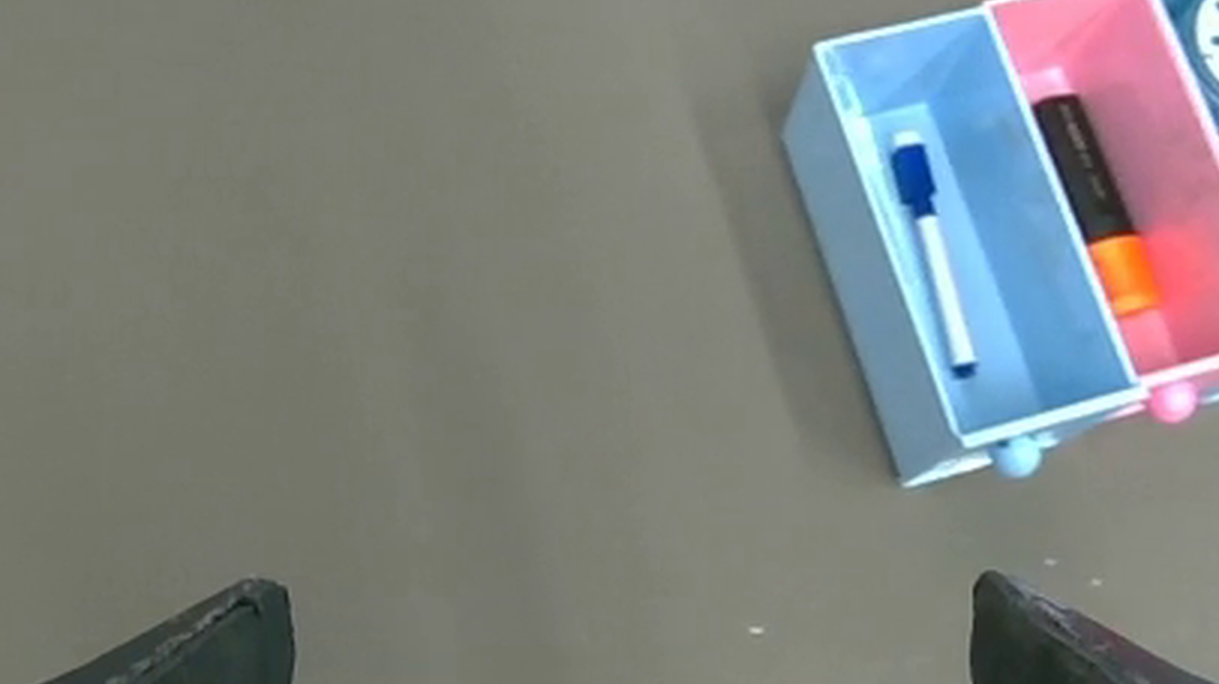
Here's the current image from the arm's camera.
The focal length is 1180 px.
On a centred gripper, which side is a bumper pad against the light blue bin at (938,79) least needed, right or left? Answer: left
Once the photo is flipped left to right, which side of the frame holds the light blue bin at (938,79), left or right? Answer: left
